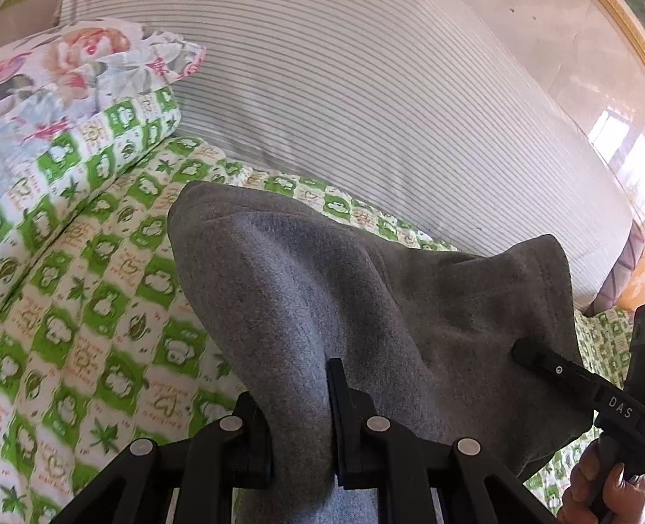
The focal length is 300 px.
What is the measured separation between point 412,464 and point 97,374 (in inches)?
8.39

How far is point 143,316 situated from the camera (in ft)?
0.668

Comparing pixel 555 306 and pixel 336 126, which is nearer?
pixel 555 306

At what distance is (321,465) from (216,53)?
0.456m

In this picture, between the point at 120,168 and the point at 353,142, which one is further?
the point at 353,142

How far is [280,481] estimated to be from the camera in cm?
6.5

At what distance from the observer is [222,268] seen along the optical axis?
0.105m

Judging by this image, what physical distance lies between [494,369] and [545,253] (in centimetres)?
11.3

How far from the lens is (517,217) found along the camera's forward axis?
0.479 meters

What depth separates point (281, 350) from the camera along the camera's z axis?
0.293 feet

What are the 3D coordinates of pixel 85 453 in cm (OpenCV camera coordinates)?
(-15.6, 12.3, 11.8)

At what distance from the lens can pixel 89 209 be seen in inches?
9.14

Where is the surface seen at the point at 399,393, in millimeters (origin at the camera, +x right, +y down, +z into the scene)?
(37, 61, 127)

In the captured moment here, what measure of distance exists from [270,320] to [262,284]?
0.014 metres

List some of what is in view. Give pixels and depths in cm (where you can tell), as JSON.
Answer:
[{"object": "big striped bolster", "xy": [356, 83], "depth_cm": 34.4}, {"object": "floral pillow", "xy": [18, 92]}]

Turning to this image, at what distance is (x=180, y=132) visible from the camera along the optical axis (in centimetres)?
37.7

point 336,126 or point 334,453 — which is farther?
point 336,126

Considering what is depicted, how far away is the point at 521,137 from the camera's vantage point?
38.1cm
